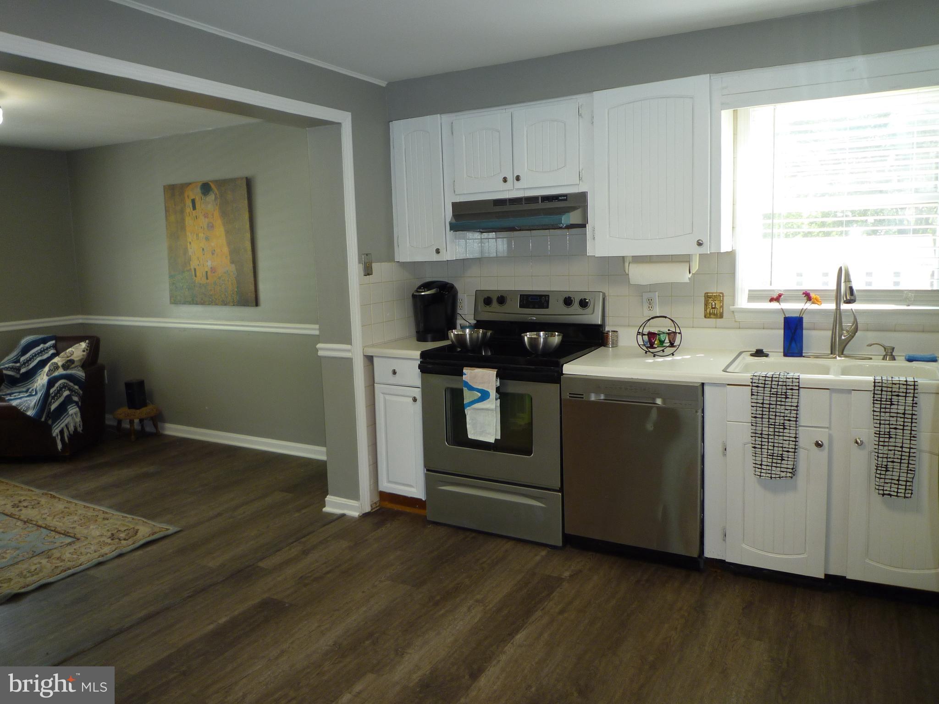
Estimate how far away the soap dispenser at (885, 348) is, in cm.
294.8
